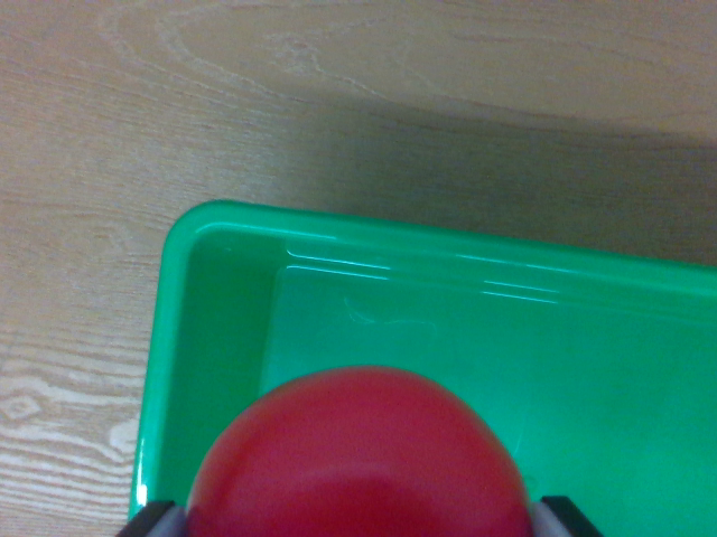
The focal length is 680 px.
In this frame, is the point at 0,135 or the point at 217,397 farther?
the point at 0,135

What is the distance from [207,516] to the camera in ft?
0.43

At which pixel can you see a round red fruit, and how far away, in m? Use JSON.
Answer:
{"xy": [356, 459], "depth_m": 0.127}

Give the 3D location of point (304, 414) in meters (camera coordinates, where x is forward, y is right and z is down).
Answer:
(0.134, -0.012, 0.027)

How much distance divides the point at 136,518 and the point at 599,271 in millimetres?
216

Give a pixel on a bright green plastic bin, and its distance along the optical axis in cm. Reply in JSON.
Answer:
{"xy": [223, 241], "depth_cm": 30.5}

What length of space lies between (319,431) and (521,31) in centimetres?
33.9

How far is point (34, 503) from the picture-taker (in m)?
0.44

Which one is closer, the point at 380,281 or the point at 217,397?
the point at 217,397

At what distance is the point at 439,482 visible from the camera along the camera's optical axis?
127 millimetres

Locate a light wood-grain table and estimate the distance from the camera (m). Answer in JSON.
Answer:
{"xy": [78, 167], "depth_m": 0.422}

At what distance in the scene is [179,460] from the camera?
0.32m

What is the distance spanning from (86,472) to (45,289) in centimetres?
12.0

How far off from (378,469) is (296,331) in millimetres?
299

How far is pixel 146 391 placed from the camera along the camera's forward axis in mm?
300

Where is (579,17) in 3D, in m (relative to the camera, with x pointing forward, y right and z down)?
(0.402, 0.126, -0.151)

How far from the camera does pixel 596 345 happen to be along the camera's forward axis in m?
0.42

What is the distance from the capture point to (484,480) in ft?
0.43

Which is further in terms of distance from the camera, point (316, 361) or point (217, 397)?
point (316, 361)

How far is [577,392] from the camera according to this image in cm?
41.9
